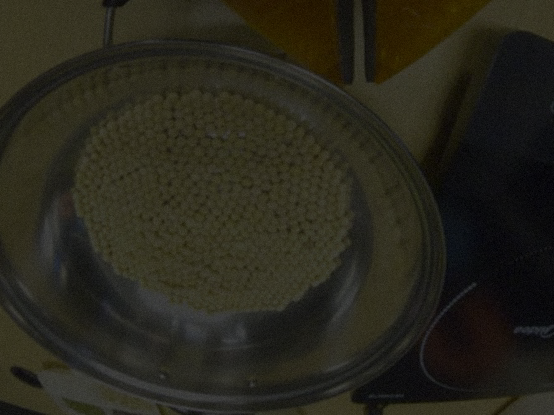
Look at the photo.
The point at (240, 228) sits 254 millimeters from the camera.
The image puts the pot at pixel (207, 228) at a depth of 257 millimeters.
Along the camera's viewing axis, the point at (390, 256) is 231 millimeters out.
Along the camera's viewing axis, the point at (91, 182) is 242 millimeters out.
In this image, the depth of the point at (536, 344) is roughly 270 millimeters.
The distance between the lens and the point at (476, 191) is 195 millimeters.
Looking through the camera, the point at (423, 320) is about 221 millimeters away.
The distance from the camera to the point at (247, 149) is 225 millimeters.
